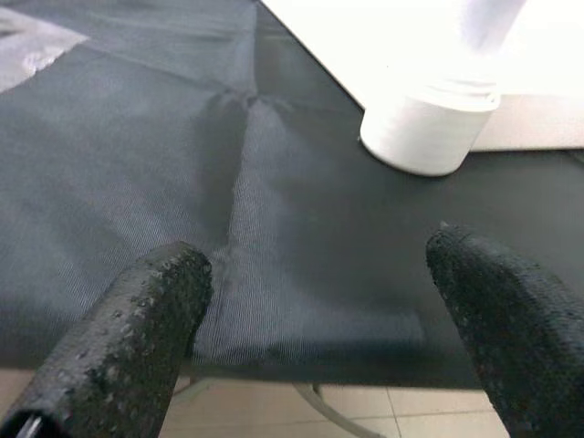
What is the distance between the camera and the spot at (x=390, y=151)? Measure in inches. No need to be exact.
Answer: 7
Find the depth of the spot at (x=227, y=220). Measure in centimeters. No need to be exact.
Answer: 14
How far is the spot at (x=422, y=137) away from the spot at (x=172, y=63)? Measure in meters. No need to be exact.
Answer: 0.16
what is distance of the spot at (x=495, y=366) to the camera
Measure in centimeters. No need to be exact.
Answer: 7
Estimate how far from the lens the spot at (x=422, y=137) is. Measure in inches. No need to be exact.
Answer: 7
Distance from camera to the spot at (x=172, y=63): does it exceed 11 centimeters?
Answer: yes
